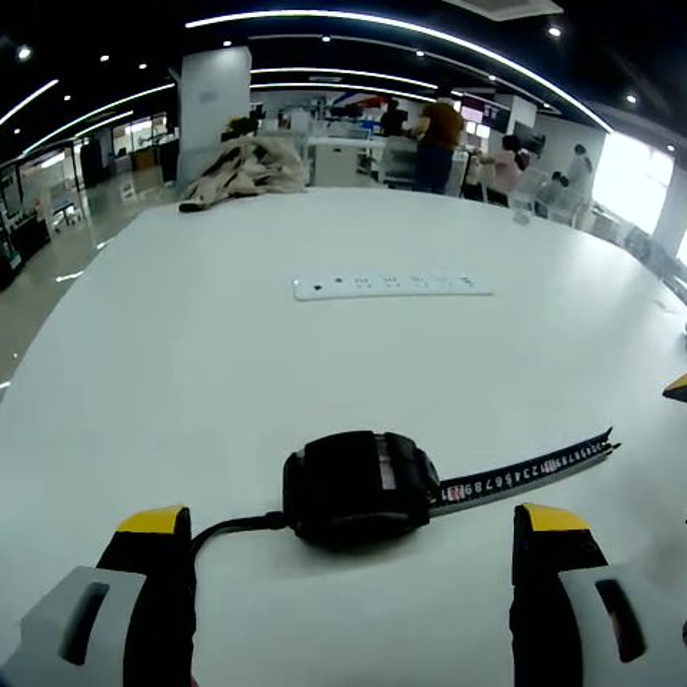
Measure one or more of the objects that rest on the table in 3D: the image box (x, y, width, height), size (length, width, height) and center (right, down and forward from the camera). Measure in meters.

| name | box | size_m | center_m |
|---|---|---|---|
| black tape measure | [192, 428, 428, 127] | [0.378, 0.043, 0.083] | [0.091, 0.089, 0.166] |

